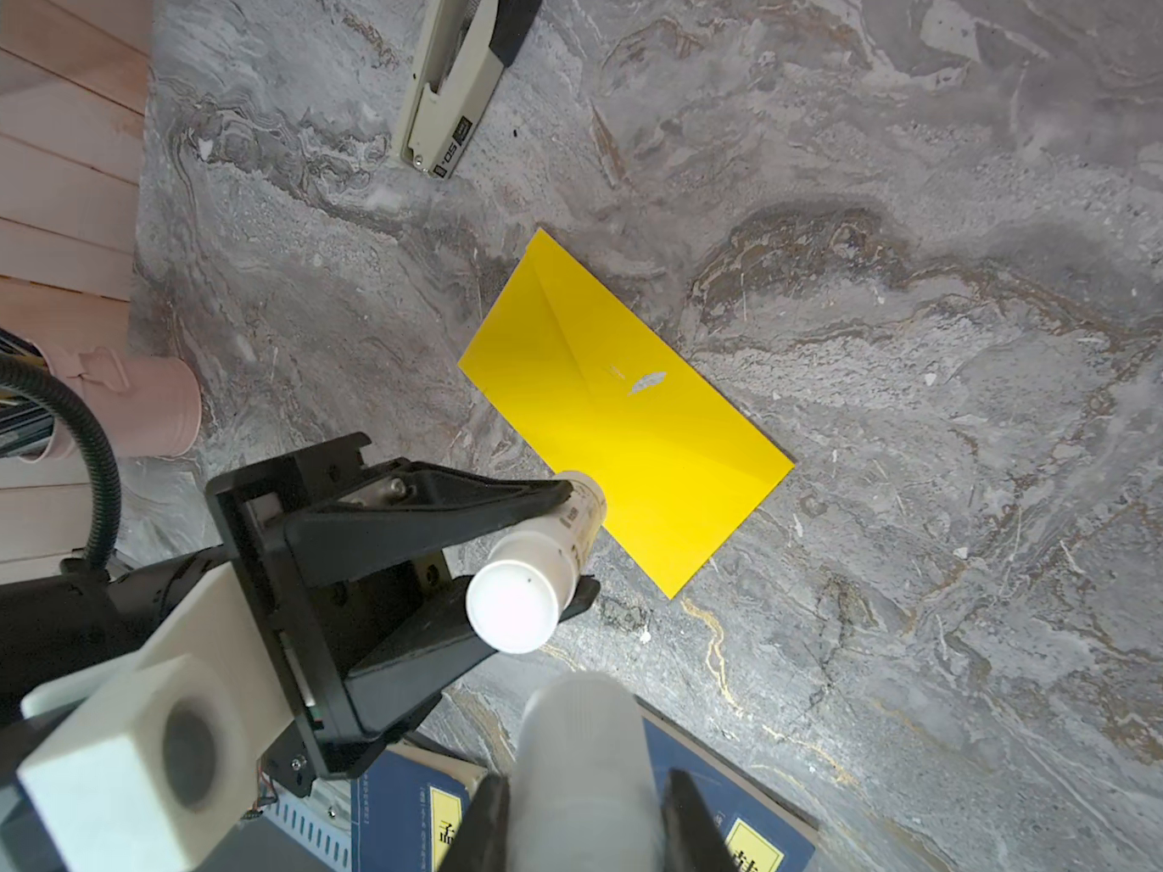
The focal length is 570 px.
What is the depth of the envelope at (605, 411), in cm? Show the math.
Physical size ≈ 21.8 cm
Edge pixels: (493, 306), (732, 531)
Size in pixels = sqrt((732 - 493)^2 + (531 - 306)^2) = 328 px
Distance = focal length * physical size / size in pixels = 570 * 21.8 / 328 = 37.9 cm
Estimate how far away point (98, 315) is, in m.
0.625
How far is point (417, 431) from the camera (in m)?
0.440
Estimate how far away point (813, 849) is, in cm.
32.3
